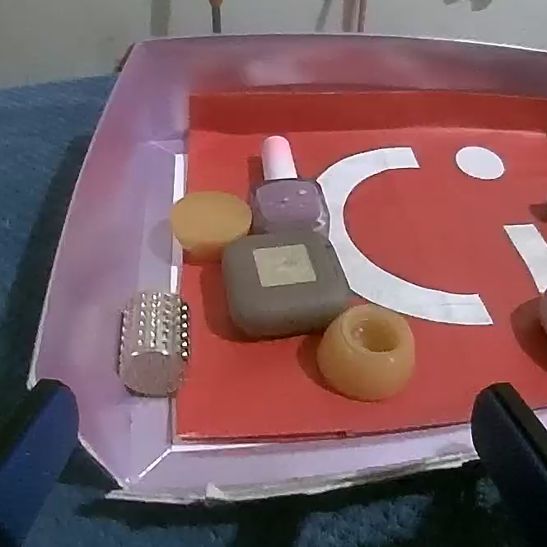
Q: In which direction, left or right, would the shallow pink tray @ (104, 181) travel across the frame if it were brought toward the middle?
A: Right
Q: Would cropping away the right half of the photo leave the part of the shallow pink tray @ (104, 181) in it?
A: Yes
